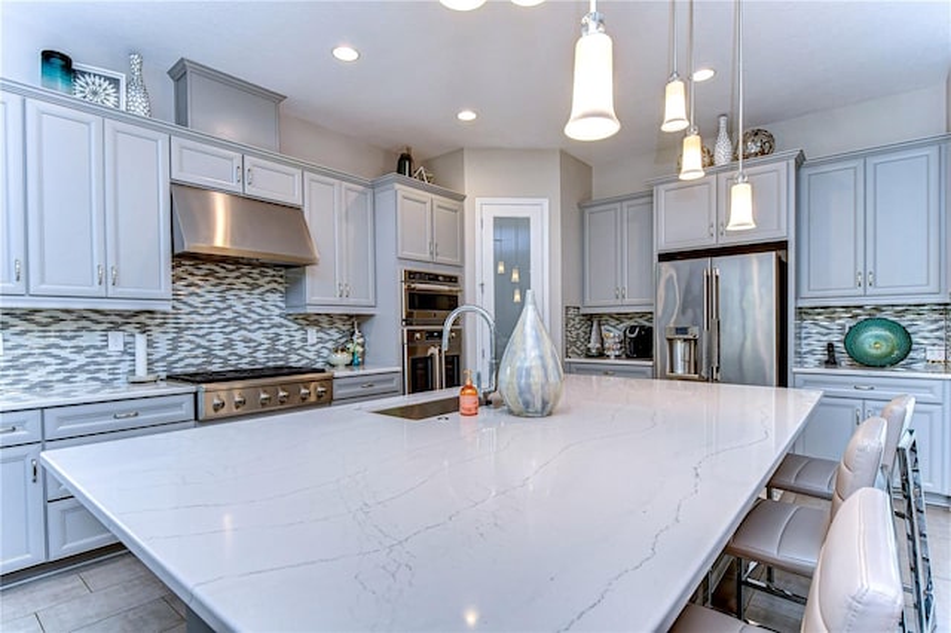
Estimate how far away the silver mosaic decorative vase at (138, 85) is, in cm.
278.9
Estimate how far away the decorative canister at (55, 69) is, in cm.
252.0
